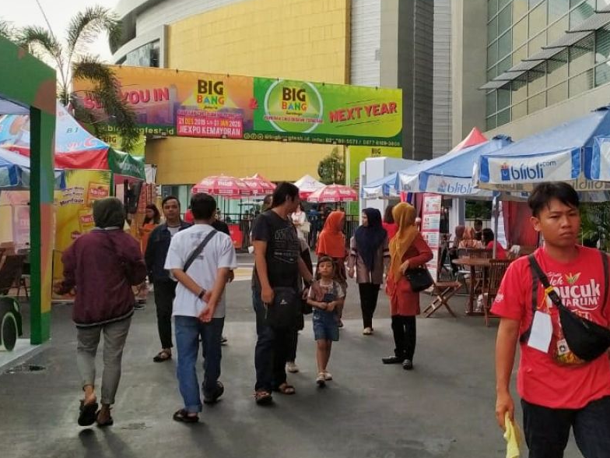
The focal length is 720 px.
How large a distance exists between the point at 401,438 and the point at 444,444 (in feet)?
1.02

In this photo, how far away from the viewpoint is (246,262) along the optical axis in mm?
23020

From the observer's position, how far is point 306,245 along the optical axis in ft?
26.6

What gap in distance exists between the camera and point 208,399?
5.97 metres

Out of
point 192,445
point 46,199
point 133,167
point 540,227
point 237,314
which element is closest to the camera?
point 540,227

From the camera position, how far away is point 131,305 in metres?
5.46

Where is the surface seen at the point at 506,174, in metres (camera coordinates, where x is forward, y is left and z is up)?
(7.85, -2.21, 0.60)

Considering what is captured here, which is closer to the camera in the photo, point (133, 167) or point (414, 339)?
point (414, 339)

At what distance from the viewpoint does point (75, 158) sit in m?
11.9

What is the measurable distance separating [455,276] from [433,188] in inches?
156

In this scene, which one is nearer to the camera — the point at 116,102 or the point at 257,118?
the point at 116,102

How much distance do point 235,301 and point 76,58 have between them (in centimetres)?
1043

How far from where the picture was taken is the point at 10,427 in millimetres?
5361

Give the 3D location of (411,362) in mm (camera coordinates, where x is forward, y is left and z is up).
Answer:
(7471, -1105, -1376)

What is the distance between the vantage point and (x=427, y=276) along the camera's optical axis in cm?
740

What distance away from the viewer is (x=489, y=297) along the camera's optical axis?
10866 millimetres

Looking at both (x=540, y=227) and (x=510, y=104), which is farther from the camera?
(x=510, y=104)

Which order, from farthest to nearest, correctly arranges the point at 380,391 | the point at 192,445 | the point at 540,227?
the point at 380,391 → the point at 192,445 → the point at 540,227

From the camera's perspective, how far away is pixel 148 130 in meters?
24.2

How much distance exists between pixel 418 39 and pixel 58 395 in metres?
41.6

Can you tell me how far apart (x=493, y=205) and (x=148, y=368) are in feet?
30.0

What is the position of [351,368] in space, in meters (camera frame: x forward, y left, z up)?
(7.39, -0.47, -1.42)

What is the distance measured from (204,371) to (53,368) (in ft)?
6.54
